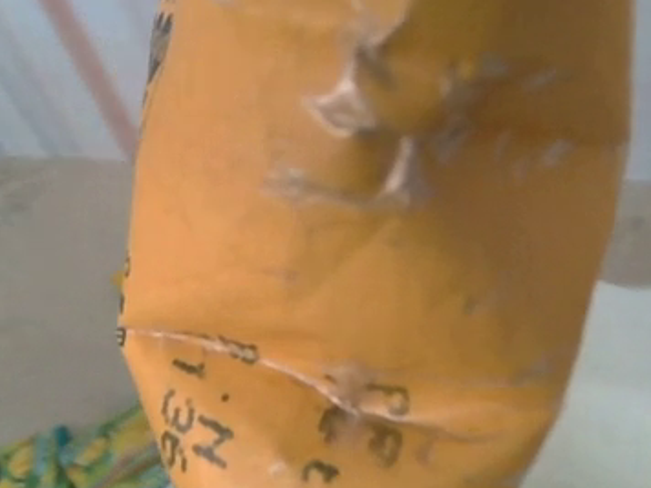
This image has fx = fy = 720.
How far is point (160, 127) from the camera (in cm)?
7.8
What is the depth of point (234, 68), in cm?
6.8
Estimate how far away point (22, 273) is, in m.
0.82
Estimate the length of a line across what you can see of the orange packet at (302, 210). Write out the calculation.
True size ≈ 5.0 cm
Edge pixels: (135, 192), (604, 244)
Size in pixels = √((604 - 135)² + (244 - 192)²) = 472 px
